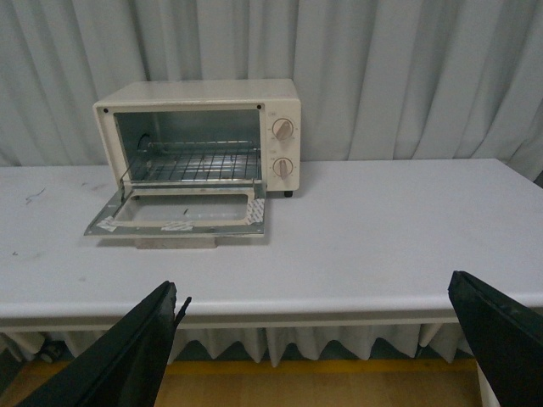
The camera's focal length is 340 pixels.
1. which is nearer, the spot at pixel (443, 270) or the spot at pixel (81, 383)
the spot at pixel (81, 383)
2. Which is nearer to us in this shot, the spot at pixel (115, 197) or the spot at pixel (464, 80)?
the spot at pixel (115, 197)
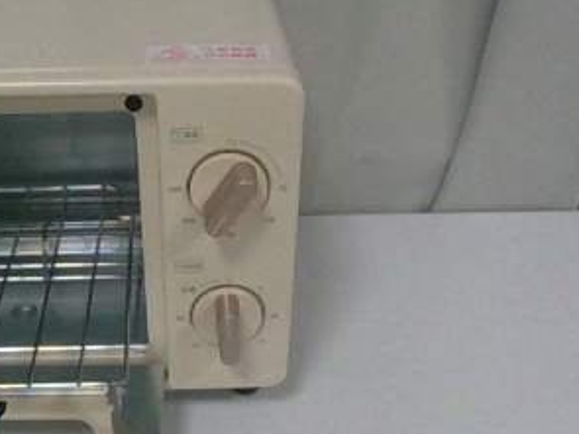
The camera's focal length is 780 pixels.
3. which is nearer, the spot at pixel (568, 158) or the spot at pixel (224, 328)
the spot at pixel (224, 328)
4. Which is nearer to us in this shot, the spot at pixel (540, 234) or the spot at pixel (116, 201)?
the spot at pixel (116, 201)
